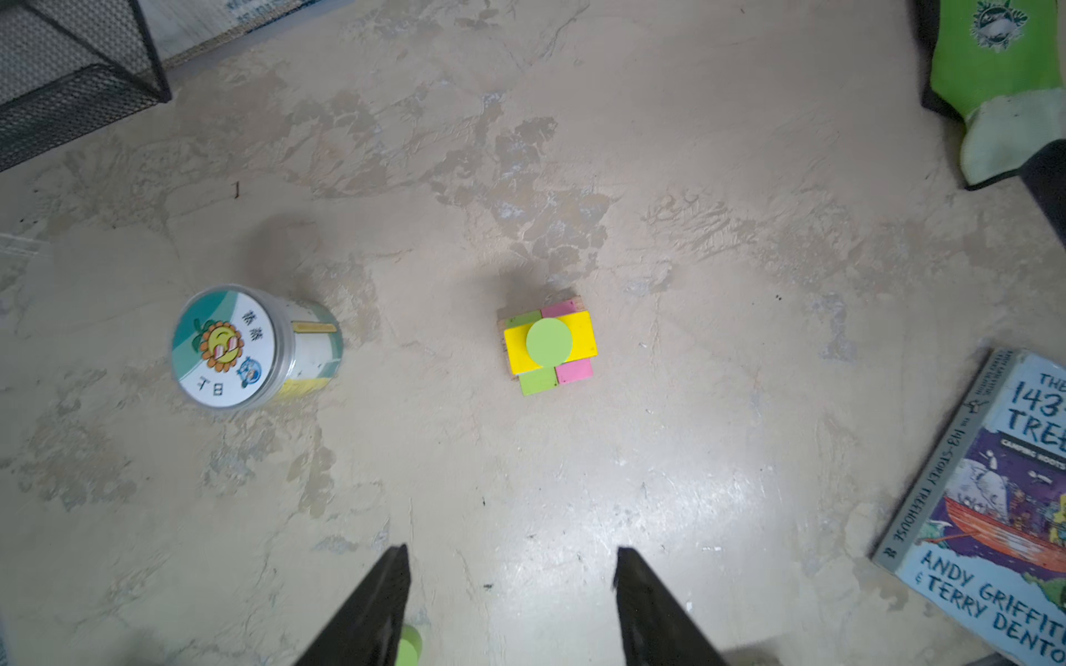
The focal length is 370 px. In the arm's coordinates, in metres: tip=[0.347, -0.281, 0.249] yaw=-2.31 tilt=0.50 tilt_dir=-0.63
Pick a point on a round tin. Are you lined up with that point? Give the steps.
Round tin: pixel (247, 346)
Spot straight below the gripper: (524, 393)
Error right in the image ≈ -0.188 m
Error up in the image ≈ 0.041 m
Image right, in the arm's axes = (cos(yaw), sin(yaw)) = (cos(-2.31), sin(-2.31)) = (-0.674, -0.739)
Image up, in the arm's axes = (-sin(yaw), cos(yaw)) = (0.739, -0.674)
Move = error right × image right + error up × image up = -0.188 × (-0.674, -0.739) + 0.041 × (0.739, -0.674) = (0.157, 0.111) m
New position = tip + move = (0.347, -0.281) + (0.157, 0.111) = (0.504, -0.170) m
Distance to move = √(0.157² + 0.111²) = 0.192 m
Lined up (within 0.02 m)? 0.192 ≥ 0.02, so no
